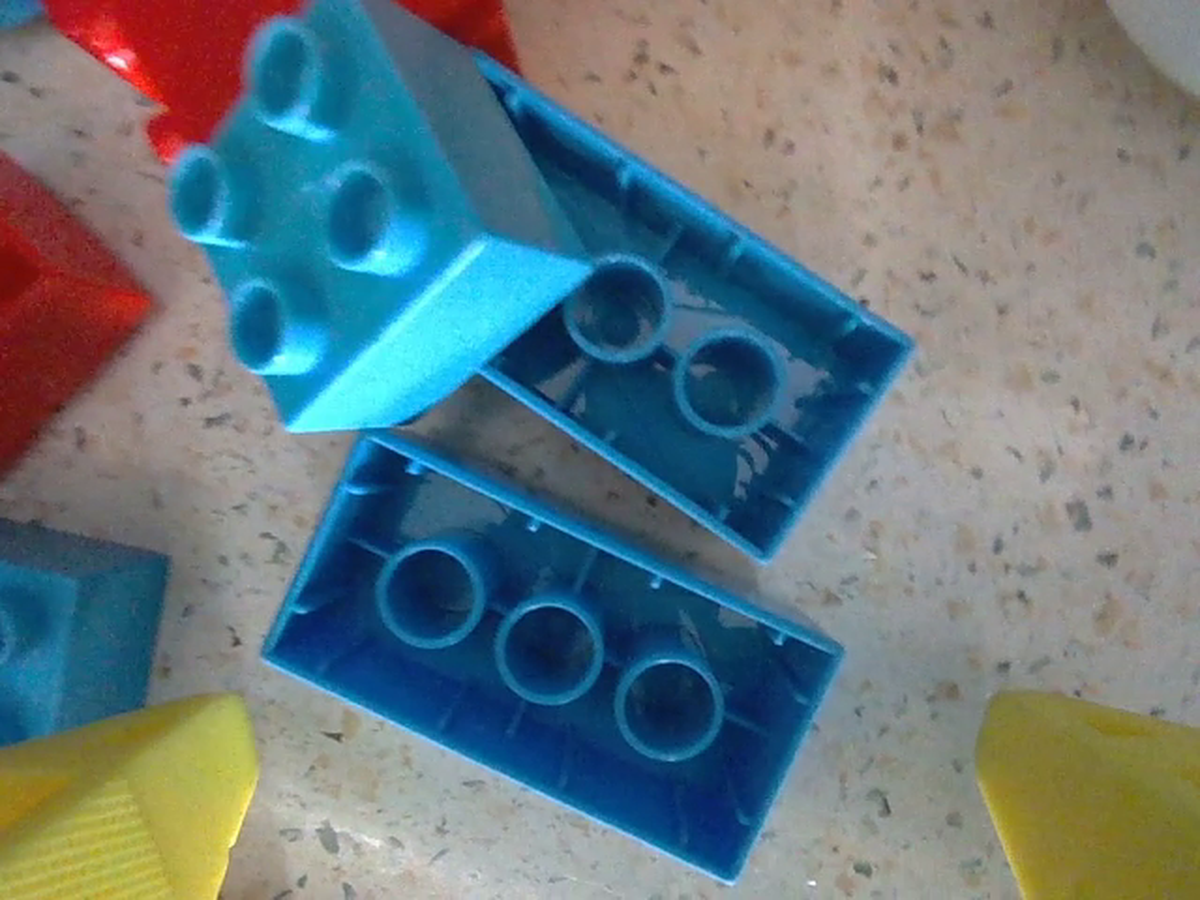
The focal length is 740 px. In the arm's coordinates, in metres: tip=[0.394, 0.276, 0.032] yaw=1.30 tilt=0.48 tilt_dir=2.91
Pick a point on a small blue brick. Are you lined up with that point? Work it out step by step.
Small blue brick: at (357, 207)
Where the gripper would land: (613, 730)
Error right in the image ≈ -0.022 m
Error up in the image ≈ 0.056 m
Image right, in the arm's axes = (cos(yaw), sin(yaw)) = (cos(1.30), sin(1.30)) = (0.267, 0.964)
Image up, in the arm's axes = (-sin(yaw), cos(yaw)) = (-0.964, 0.267)
Move = error right · image right + error up · image up = -0.022 · (0.267, 0.964) + 0.056 · (-0.964, 0.267) = (-0.060, -0.006) m
Goal = tip + move = (0.394, 0.276) + (-0.060, -0.006) = (0.334, 0.270) m
Distance to move = √((-0.060)² + (-0.006)²) = 0.060 m
Lined up (within 0.02 m)? 0.060 ≥ 0.02, so no
